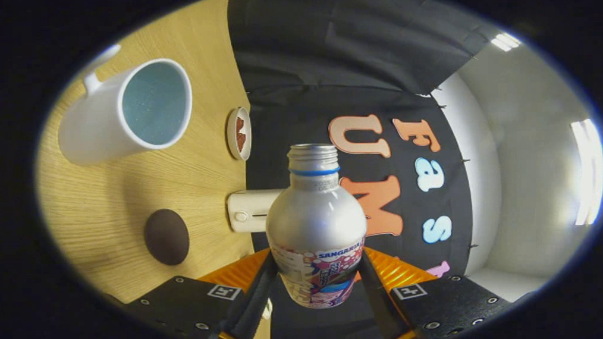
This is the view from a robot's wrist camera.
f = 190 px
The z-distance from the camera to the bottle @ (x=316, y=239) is 0.10 m.
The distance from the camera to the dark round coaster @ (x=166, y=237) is 0.20 m.
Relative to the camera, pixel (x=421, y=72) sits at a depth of 0.77 m.
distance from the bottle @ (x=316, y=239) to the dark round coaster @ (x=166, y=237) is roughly 0.22 m
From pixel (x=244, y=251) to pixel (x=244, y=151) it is 0.40 m.
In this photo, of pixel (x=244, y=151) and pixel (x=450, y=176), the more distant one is pixel (x=450, y=176).
